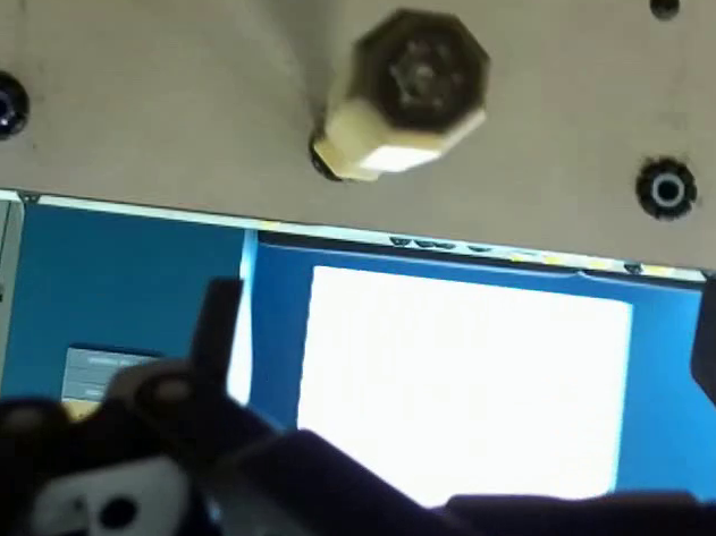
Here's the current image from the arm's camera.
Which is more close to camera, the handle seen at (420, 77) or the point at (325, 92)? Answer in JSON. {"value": "handle seen at (420, 77)"}
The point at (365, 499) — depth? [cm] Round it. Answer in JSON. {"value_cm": 9}
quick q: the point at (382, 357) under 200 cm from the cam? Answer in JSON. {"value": false}
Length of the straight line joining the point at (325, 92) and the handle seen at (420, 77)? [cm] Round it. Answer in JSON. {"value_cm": 17}
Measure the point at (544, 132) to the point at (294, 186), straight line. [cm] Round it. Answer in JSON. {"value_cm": 12}
